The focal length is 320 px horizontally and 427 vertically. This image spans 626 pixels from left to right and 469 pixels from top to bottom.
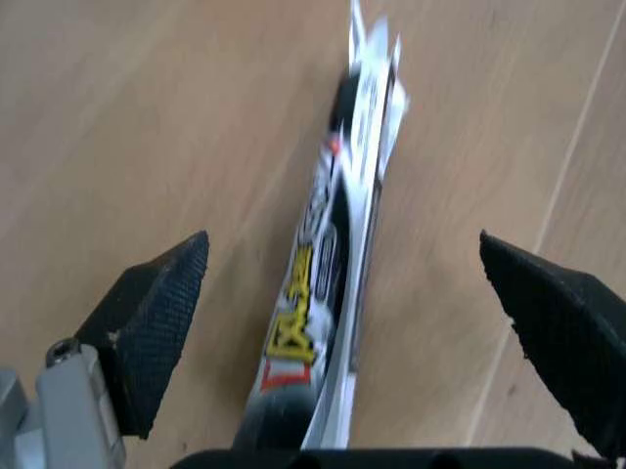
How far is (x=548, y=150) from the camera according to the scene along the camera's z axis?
0.644 feet

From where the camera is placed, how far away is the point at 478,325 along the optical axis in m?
0.17

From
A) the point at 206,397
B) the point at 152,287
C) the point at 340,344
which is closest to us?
the point at 152,287

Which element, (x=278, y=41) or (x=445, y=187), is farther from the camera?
(x=278, y=41)

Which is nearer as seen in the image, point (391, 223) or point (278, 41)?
point (391, 223)

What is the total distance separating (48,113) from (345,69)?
23.0cm

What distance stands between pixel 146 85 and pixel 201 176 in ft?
0.27

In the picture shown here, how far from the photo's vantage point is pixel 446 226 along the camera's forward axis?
0.622 feet

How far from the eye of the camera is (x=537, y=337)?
0.299 ft

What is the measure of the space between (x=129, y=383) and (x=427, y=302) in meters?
0.15

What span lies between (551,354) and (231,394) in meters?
0.15

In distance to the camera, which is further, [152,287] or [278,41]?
[278,41]

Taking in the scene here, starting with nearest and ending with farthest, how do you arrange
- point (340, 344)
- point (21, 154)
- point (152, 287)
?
point (152, 287), point (340, 344), point (21, 154)

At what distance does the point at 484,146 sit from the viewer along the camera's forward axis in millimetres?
201

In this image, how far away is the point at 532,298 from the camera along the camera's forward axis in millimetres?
92

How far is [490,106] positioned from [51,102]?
32.5 cm

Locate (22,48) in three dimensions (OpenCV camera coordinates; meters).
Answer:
(-0.242, -0.120, 0.264)

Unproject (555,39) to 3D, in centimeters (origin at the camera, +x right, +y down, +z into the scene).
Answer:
(17.1, -10.4, 21.8)

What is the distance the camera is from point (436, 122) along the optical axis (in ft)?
0.69

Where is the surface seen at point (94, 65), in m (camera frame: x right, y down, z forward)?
(-0.173, -0.103, 0.251)

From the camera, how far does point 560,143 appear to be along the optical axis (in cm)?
19.7

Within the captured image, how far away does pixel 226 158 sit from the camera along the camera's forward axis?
0.711ft

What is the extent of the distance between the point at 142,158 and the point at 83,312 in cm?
8.5
